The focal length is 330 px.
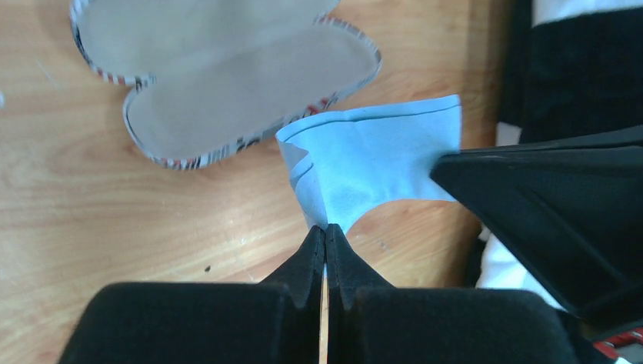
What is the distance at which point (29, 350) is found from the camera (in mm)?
185

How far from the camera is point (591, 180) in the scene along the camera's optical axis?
11.4cm

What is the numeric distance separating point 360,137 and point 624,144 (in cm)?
9.6

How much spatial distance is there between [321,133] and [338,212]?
0.035 m

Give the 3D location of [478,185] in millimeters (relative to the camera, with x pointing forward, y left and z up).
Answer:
(140, -67, -1)

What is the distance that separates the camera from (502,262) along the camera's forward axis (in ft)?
1.098

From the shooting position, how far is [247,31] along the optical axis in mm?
215

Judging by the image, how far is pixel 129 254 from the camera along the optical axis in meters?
0.203

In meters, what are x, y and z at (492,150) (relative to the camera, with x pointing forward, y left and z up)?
(0.140, -0.073, 0.013)

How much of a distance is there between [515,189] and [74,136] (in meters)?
0.216

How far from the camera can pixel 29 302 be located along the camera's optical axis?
181 mm

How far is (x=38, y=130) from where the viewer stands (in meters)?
0.169

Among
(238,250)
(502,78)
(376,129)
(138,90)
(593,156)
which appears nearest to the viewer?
(593,156)

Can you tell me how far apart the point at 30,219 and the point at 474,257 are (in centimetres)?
42.3

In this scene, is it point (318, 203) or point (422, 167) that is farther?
point (422, 167)

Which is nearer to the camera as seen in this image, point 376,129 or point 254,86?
point 376,129

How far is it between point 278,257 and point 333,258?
0.172 metres

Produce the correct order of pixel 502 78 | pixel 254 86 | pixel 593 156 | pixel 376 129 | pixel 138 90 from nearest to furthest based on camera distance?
pixel 593 156, pixel 376 129, pixel 138 90, pixel 254 86, pixel 502 78

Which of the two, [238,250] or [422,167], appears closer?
[422,167]

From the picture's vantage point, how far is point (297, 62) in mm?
223

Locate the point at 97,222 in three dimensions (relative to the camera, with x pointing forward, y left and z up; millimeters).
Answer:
(191, 128, -23)

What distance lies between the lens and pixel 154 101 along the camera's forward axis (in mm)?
186

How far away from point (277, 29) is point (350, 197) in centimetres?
14.1
